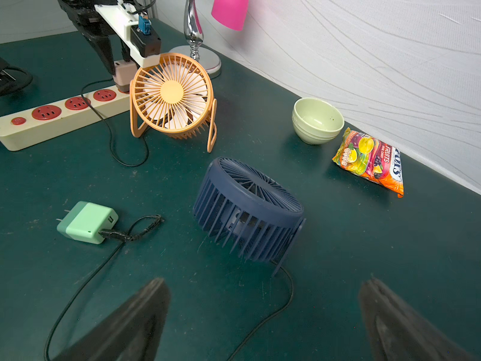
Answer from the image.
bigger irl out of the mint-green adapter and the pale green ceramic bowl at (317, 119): the pale green ceramic bowl
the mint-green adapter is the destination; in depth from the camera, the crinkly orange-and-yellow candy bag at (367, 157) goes closer
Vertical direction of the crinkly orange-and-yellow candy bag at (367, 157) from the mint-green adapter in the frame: up
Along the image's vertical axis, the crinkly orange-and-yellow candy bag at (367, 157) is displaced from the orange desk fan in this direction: down.
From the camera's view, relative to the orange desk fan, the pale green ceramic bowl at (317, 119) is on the right.
